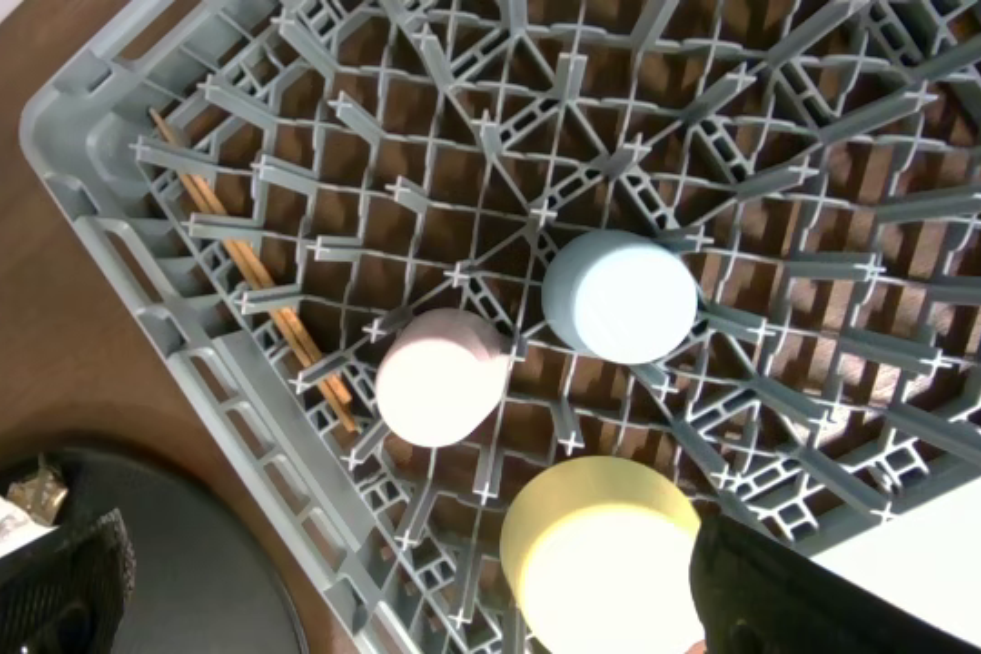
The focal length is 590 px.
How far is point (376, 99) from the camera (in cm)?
38.7
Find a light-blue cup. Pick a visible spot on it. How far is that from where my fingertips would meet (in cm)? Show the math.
Where the fingertips would meet: at (405, 541), depth ≈ 9.5 cm
Light-blue cup: at (620, 291), depth ≈ 27.6 cm
Ahead = object depth - fingertip depth = 27.6 - 9.5 = 18.1 cm
Right of the fingertips ≈ 10.0 cm
Down from the fingertips ≈ -5.1 cm
Straight-line distance = √(ahead² + right² + down²) = √(18.1² + 10.0² + (-5.1)²) = 21.3 cm
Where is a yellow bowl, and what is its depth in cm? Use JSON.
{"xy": [600, 527], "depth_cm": 30.5}
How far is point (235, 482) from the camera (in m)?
0.45
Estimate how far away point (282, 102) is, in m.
0.40
